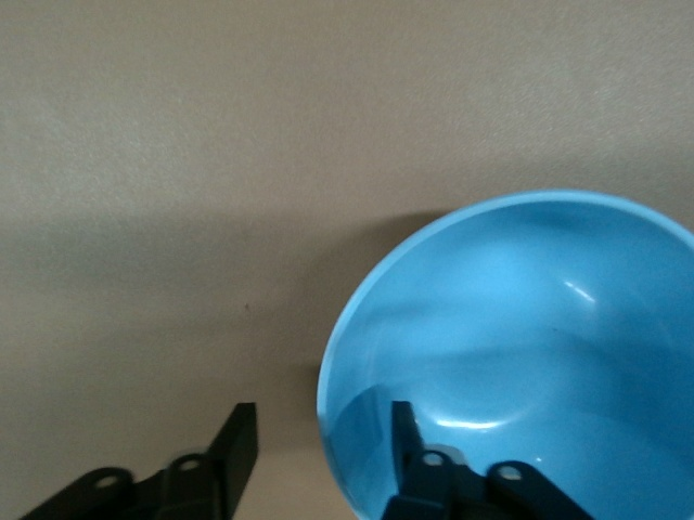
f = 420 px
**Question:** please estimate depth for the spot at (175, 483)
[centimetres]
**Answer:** Looks like 11 centimetres.

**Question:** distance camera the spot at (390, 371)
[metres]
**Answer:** Somewhere near 0.17 metres.

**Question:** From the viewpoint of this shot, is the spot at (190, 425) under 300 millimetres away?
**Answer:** Yes

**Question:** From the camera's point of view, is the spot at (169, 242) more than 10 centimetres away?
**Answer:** Yes

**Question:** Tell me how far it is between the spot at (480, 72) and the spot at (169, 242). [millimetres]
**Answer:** That's roughly 142 millimetres.

